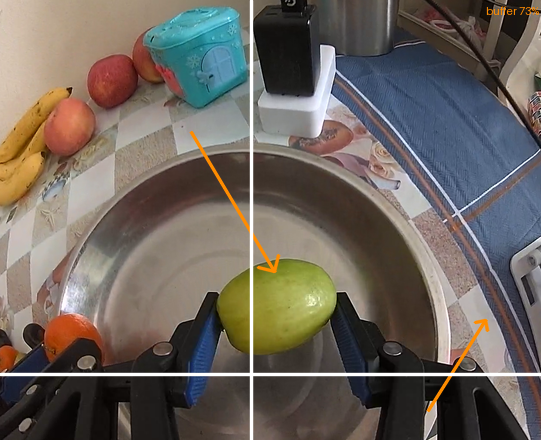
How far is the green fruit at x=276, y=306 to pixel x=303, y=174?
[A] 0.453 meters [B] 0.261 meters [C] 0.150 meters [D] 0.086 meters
D
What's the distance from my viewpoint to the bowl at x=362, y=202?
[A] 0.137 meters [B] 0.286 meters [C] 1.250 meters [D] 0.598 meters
A
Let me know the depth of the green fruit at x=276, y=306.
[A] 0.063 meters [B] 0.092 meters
B
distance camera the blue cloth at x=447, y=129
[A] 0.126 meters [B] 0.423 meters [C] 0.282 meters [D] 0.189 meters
D
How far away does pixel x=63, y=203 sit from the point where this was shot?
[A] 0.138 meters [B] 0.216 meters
B
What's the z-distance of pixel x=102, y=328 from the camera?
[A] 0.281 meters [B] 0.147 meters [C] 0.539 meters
B
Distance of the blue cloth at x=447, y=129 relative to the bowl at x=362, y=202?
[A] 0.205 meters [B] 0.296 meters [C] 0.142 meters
C
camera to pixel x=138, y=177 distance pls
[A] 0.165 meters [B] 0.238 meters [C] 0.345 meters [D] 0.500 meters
A
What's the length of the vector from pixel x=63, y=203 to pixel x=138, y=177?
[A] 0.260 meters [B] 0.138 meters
B
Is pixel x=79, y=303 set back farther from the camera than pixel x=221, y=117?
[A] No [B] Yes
A
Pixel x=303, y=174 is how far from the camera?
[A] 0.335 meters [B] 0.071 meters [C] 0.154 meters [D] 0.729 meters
C
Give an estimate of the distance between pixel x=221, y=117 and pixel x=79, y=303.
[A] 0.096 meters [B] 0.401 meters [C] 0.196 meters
C
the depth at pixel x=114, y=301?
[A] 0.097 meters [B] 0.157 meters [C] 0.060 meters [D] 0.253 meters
B
